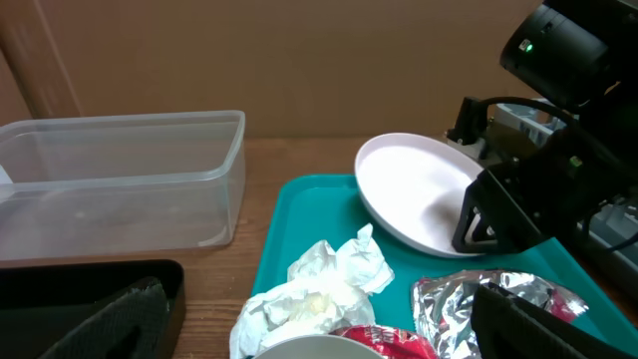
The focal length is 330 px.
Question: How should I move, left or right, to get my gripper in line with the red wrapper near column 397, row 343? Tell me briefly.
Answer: Looks like right.

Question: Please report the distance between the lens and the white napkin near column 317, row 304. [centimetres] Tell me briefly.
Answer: The depth is 23.8 cm.

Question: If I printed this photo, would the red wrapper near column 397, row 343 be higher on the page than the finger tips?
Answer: No.

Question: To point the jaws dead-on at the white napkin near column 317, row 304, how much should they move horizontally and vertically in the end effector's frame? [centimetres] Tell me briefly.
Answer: Go 0.2 cm left and 11.5 cm down.

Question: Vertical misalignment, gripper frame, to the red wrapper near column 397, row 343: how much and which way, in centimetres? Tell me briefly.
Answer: Shift 13.7 cm down to line up.

